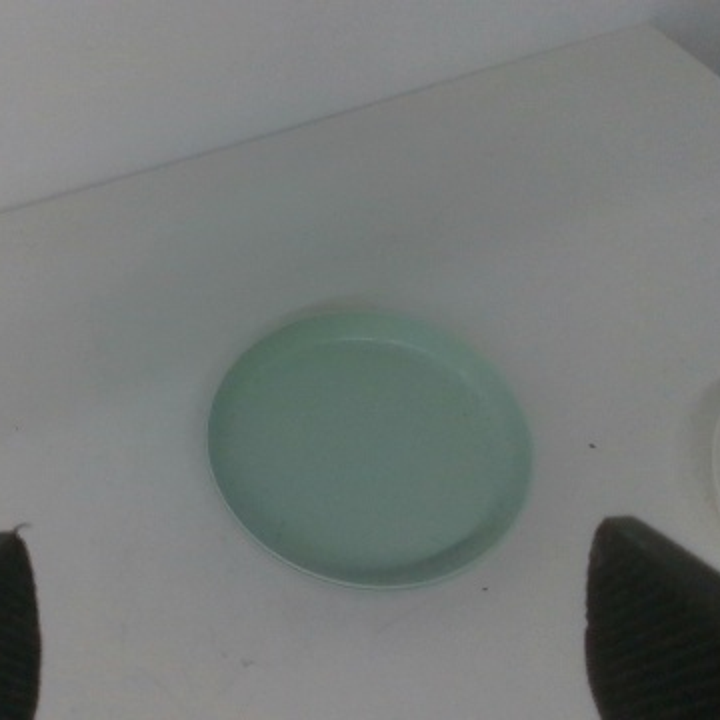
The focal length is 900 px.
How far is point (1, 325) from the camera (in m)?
0.58
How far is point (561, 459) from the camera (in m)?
0.54
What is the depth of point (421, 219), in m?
0.66
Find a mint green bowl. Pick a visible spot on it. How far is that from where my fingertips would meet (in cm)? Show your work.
Where the fingertips would meet: pixel (320, 582), depth ~ 11.9 cm
Mint green bowl: pixel (369, 443), depth ~ 53.3 cm
Ahead = object depth - fingertip depth = 53.3 - 11.9 = 41.4 cm
Right of the fingertips ~ 4.2 cm
Down from the fingertips ~ 1.8 cm
Distance = sqrt(ahead**2 + right**2 + down**2) = sqrt(41.4**2 + 4.2**2 + 1.8**2) = 41.7 cm
